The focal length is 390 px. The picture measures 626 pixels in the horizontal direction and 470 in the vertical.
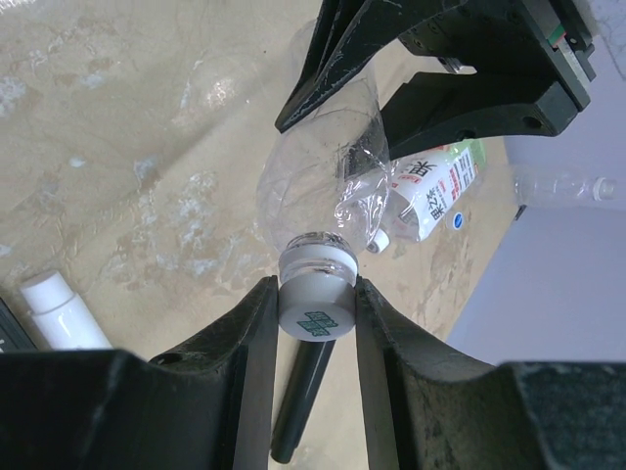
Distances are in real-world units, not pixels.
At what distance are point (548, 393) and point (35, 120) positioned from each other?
0.325 metres

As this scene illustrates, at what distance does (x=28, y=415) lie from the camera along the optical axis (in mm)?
31

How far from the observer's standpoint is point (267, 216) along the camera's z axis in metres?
0.174

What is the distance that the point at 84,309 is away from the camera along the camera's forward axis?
0.913 feet

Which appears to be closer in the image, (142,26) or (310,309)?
(310,309)

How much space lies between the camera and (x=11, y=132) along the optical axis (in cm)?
25.1

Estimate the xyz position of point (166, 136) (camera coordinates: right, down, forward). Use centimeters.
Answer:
(-12.8, -8.7, 31.8)

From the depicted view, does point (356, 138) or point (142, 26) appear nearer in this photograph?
point (356, 138)

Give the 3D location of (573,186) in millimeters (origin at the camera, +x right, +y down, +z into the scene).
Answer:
(360, -77, 542)

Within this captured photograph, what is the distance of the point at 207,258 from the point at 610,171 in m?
0.758

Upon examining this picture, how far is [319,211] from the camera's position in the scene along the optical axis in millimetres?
158

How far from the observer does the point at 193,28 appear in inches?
12.51

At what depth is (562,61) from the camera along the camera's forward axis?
5.37 inches

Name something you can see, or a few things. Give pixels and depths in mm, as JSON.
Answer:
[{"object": "white cap", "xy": [315, 305], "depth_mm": 129}]

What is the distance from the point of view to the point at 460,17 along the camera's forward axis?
0.149 metres

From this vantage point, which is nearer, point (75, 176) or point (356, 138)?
point (356, 138)

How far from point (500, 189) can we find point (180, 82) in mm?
557

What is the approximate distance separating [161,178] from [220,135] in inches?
2.64
